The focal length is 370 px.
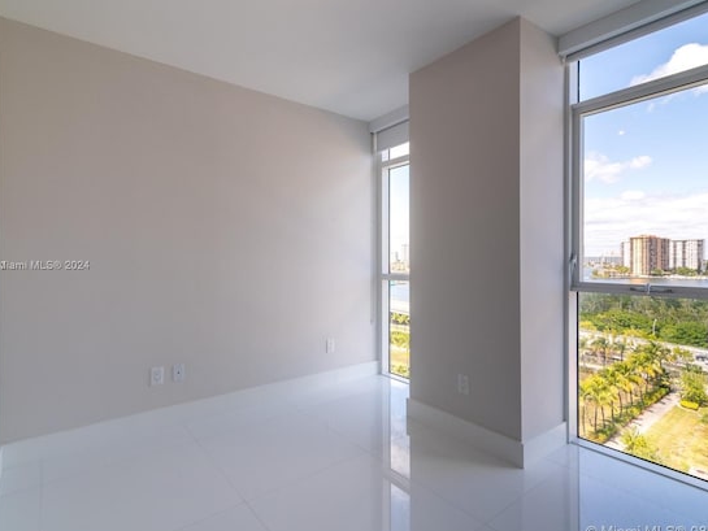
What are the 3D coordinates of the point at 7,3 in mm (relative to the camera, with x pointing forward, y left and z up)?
(1927, 1907, 1440)

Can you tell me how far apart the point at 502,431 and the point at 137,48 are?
3429 mm

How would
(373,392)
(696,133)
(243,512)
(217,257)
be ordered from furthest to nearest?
(373,392)
(217,257)
(696,133)
(243,512)

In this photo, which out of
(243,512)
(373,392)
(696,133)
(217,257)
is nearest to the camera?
(243,512)

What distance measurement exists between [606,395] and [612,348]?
31 centimetres

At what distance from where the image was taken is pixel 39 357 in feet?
7.02

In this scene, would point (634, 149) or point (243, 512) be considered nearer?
point (243, 512)

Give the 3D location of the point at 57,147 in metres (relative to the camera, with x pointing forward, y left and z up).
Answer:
(2.21, 1.86, 0.74)

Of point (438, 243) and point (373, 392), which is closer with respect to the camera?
point (438, 243)

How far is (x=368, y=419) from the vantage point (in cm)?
279

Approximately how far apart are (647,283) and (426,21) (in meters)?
2.03

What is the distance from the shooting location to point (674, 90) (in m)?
2.11

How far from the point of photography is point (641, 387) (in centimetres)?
228

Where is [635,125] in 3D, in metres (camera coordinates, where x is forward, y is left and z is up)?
(2.25, -1.67, 0.83)

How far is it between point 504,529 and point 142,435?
227 centimetres

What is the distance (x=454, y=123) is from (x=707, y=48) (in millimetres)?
1302

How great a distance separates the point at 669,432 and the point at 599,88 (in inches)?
82.4

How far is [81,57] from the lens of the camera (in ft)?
7.49

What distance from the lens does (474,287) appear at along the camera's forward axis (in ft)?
8.01

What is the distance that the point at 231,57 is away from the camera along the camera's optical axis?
2.54 m

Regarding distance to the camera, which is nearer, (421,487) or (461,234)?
(421,487)

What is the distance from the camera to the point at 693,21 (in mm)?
2030

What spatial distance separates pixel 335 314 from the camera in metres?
3.58
